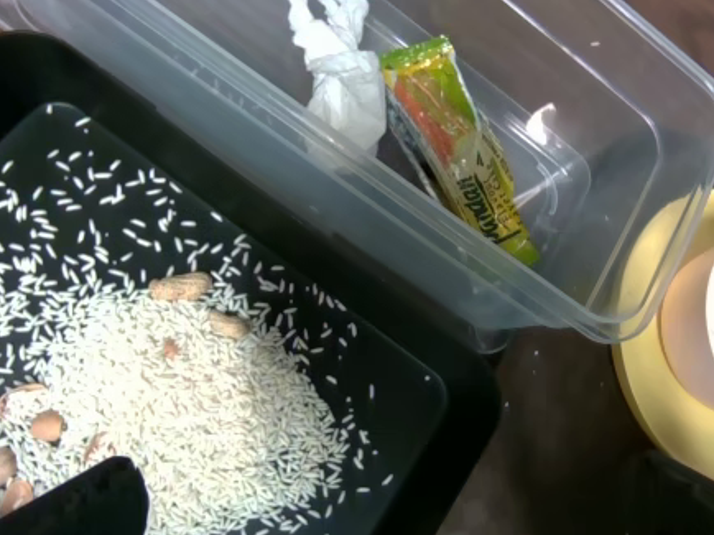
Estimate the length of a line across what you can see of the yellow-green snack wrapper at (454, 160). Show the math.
Actual size ≈ 4.5 cm
Edge pixels: (421, 176), (497, 140)
Size in the image = √((497 − 421)² + (176 − 140)²) = 84 px
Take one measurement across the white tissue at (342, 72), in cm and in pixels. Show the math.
Actual size ≈ 3.2 cm
Edge pixels: (315, 78), (378, 65)
Size in the image = √((378 − 315)² + (78 − 65)²) = 64 px
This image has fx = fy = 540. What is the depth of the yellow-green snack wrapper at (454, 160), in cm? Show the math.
Depth = focal length × actual size / size in the image = 540 × 4.5 / 84 = 28.9 cm
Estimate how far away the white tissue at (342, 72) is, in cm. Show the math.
Depth = focal length × actual size / size in the image = 540 × 3.2 / 64 = 27.0 cm
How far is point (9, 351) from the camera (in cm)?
22.5
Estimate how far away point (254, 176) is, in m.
0.246
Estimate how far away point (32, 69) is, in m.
0.231
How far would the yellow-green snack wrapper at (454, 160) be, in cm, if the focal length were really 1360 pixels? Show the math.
Depth = focal length × actual size / size in the image = 1360 × 4.5 / 84 = 72.9 cm
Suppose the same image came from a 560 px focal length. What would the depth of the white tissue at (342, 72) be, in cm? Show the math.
Depth = focal length × actual size / size in the image = 560 × 3.2 / 64 = 28.0 cm
